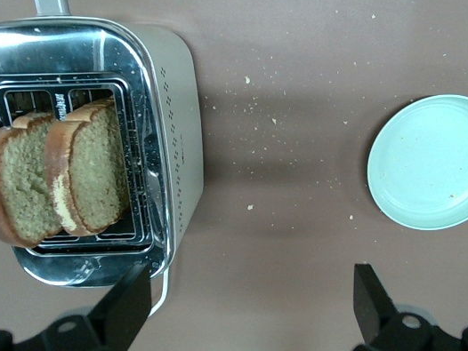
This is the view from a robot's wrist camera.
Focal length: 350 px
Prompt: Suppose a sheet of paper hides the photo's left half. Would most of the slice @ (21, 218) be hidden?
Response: yes

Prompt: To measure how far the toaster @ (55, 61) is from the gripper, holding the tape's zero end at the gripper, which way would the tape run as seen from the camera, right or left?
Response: left

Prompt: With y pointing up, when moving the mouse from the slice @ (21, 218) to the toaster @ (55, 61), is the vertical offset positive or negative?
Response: positive

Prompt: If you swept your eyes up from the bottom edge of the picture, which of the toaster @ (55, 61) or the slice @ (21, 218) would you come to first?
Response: the slice

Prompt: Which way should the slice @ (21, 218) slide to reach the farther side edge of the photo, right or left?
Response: right

